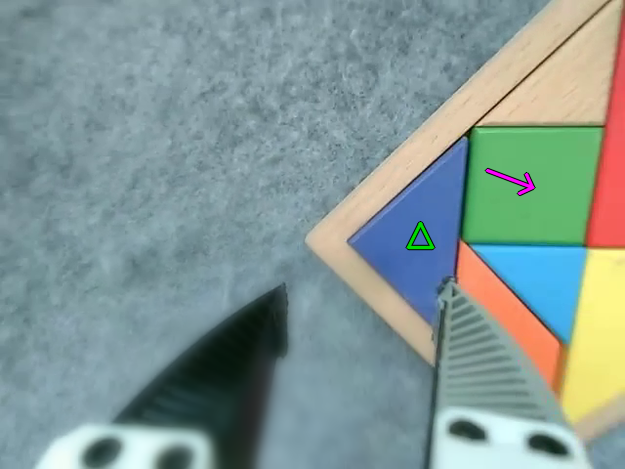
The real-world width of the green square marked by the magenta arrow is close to 1.4 inches.
